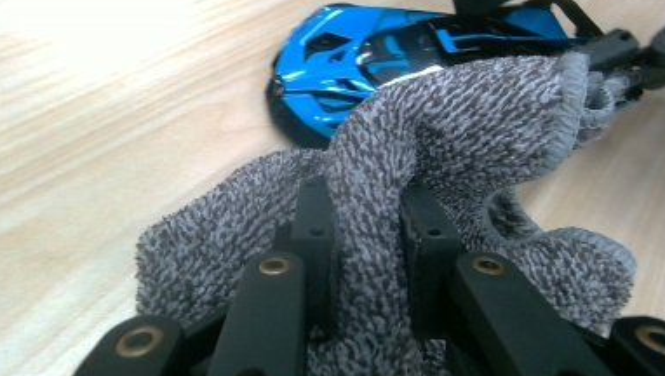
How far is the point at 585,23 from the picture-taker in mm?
172

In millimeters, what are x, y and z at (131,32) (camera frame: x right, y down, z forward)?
(-83, -64, 152)

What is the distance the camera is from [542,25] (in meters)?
0.174

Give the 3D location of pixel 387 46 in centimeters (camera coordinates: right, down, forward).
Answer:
(2.1, -5.5, 14.7)

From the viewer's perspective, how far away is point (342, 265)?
7.1 centimetres

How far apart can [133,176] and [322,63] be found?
78 millimetres

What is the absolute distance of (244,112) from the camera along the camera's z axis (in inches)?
5.78

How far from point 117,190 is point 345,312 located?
0.092 metres

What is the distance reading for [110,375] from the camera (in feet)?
0.157

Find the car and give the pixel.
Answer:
(364, 60)

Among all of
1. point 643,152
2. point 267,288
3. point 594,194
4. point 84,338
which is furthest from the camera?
point 643,152

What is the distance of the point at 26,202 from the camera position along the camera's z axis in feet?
0.370

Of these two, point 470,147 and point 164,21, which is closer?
point 470,147

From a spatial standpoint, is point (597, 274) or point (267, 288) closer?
point (267, 288)

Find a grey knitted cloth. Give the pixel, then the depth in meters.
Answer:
(441, 148), 0.085 meters

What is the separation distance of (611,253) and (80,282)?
0.136 metres

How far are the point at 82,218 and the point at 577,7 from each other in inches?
8.67

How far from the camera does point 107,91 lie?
13.7 centimetres

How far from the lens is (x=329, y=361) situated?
6.9 cm
